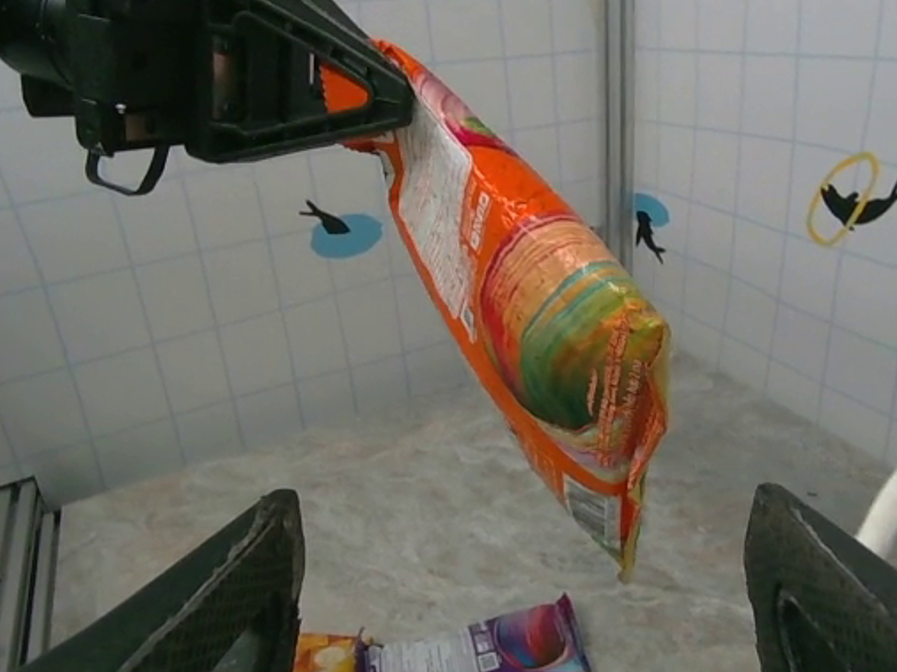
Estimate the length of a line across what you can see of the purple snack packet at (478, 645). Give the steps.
Actual size ≈ 15.0 cm
Edge pixels: (371, 645), (582, 645)
Size in the image = 582 − 371 = 211 px
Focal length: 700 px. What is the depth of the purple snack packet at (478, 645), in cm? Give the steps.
Distance = focal length × actual size / size in the image = 700 × 15.0 / 211 = 49.8 cm
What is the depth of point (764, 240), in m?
0.77
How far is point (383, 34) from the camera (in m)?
0.75
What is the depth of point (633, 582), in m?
0.55
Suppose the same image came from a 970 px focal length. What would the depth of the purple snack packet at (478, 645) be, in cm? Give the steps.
Distance = focal length × actual size / size in the image = 970 × 15.0 / 211 = 69.0 cm
